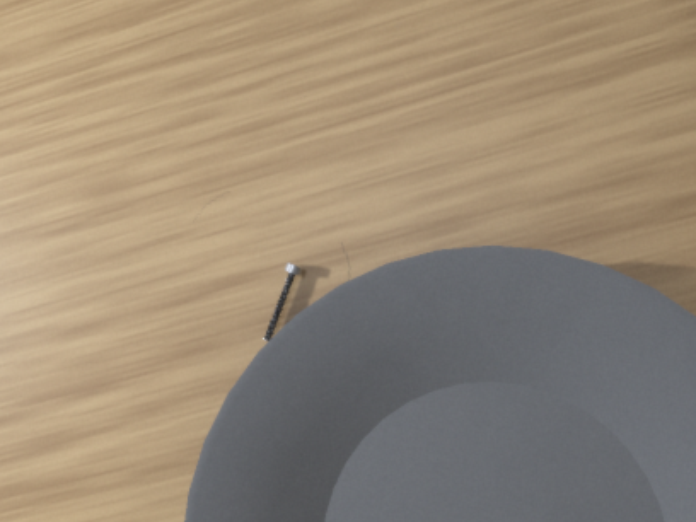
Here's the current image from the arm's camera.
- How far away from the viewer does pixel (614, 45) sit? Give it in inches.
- Around 10.5 in.
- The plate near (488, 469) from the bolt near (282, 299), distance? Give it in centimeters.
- Around 8.7 cm.
